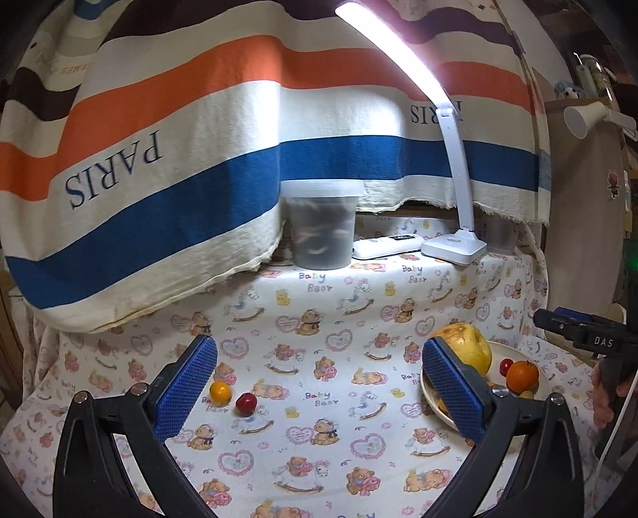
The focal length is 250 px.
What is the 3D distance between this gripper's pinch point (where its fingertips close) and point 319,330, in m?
0.170

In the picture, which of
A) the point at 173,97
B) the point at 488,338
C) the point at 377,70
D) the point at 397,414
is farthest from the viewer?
the point at 488,338

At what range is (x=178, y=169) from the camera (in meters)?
0.193

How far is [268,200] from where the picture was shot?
0.243 m

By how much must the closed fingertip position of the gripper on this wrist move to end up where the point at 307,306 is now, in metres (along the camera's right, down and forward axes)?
(-0.011, 0.011, 0.148)

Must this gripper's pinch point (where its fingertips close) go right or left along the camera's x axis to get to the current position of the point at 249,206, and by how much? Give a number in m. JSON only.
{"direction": "left", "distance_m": 0.065}

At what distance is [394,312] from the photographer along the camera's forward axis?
0.310 meters

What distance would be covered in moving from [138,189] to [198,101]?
0.343 feet

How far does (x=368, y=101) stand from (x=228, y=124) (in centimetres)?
19.9

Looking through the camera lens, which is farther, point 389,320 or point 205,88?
point 389,320

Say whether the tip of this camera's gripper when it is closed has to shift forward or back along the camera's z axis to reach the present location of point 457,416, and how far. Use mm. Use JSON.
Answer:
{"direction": "back", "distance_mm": 66}

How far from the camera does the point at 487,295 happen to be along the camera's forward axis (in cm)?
34.8

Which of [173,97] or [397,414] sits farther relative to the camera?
[397,414]

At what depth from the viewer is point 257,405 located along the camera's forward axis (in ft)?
0.830

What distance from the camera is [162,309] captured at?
0.818 ft

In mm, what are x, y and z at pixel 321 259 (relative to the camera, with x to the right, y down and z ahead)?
(4, -8, 292)

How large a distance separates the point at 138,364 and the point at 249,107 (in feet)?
1.120

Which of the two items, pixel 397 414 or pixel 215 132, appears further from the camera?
pixel 397 414

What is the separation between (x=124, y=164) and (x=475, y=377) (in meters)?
0.312

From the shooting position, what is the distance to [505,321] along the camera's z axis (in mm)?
343

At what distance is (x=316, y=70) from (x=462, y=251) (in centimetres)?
32.9

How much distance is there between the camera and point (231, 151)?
0.658 ft

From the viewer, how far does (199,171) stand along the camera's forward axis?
7.84 inches

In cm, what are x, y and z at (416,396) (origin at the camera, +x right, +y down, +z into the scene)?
(12.3, 16.3, 25.7)

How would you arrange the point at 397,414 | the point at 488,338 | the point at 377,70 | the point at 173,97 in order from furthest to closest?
the point at 488,338 → the point at 377,70 → the point at 397,414 → the point at 173,97

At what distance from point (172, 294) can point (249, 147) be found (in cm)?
16.0

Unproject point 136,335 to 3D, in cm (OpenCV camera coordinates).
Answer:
(-23.5, 9.0, 24.6)
